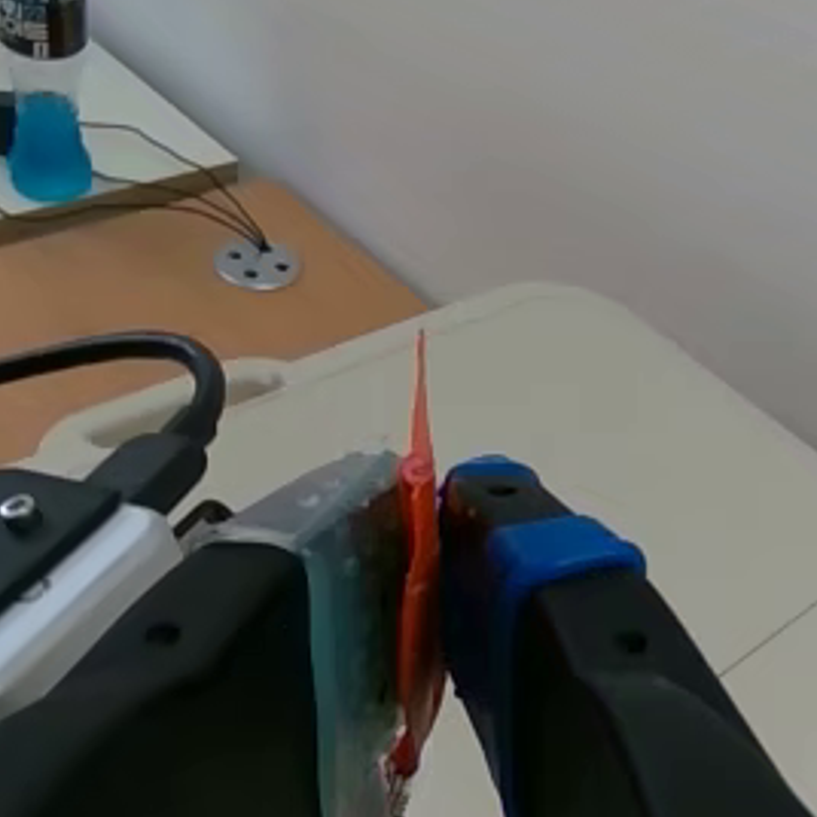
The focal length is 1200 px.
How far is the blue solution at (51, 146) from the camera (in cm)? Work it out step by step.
Physical size ≈ 9.3 cm
Edges: (51, 92), (51, 199)
Size in the image = 199 - 92 = 107 px
Depth = focal length * physical size / size in the image = 1200 * 9.3 / 107 = 104.3 cm
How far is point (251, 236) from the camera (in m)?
1.095
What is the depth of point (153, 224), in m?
1.078
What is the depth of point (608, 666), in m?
0.088
